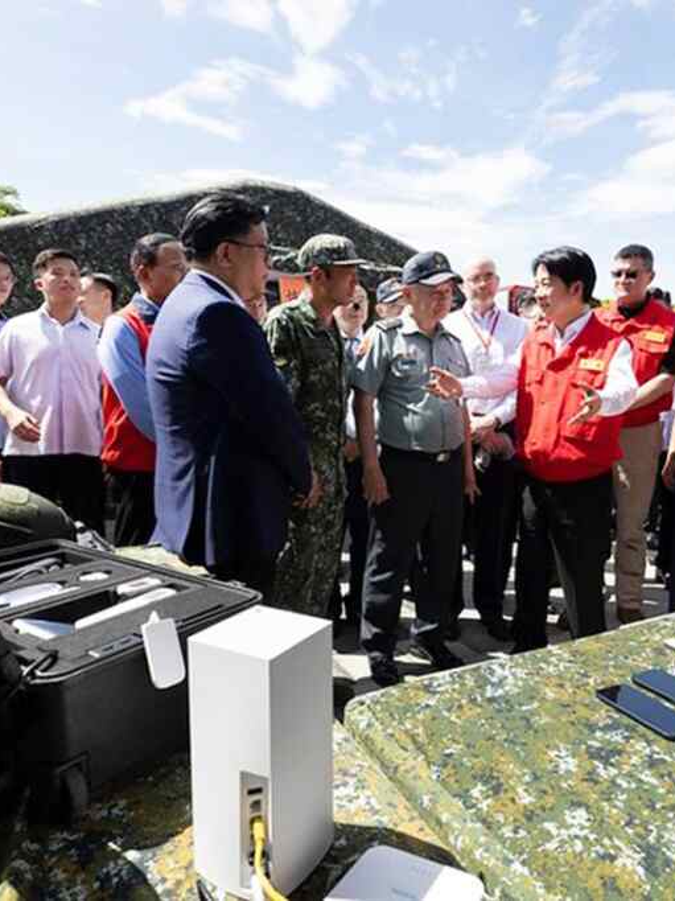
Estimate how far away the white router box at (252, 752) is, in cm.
70.4
